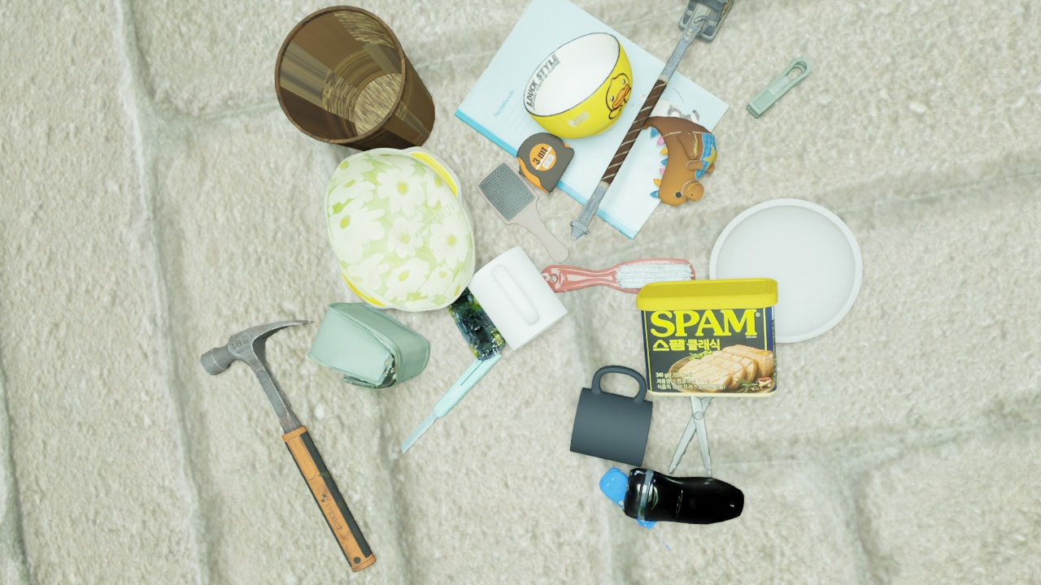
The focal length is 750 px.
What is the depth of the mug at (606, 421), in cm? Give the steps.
Edge pixels: (624, 366), (604, 459)
Actual span parallel to the image plane ≈ 10.2 cm
Apparent span = √((624 - 604)² + (459 - 366)²) = 95 px
Depth = focal length × actual span / apparent span = 750 × 10.2 / 95 = 80.5 cm
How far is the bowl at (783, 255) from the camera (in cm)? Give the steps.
Edge pixels: (739, 214), (845, 315)
Actual span parallel to the image plane ≈ 15.5 cm
Apparent span = √((845 - 739)² + (315 - 214)²) = 146 px
Depth = focal length × actual span / apparent span = 750 × 15.5 / 146 = 79.6 cm
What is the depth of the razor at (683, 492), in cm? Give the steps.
Edge pixels: (625, 491), (743, 507)
Actual span parallel to the image plane ≈ 12.6 cm
Apparent span = √((743 - 625)² + (507 - 491)²) = 119 px
Depth = focal length × actual span / apparent span = 750 × 12.6 / 119 = 79.4 cm
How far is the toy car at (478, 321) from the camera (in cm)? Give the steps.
Edge pixels: (456, 299), (495, 355)
Actual span parallel to the image plane ≈ 7.7 cm
Apparent span = √((495 - 456)² + (355 - 299)²) = 68 px
Depth = focal length × actual span / apparent span = 750 × 7.7 / 68 = 84.9 cm
